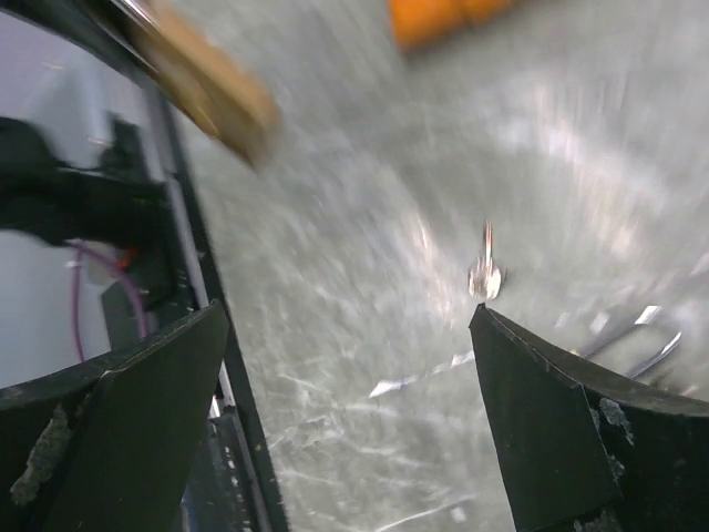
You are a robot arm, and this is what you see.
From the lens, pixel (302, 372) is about 33.0 centimeters away.
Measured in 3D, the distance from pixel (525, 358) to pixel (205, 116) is 14.2 centimeters.
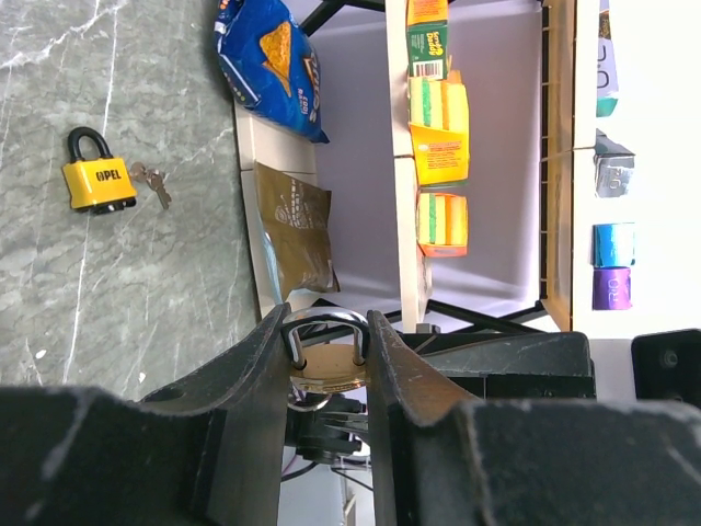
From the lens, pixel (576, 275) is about 48.9 centimeters away.
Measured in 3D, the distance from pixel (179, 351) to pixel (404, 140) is 35.2 centimeters.
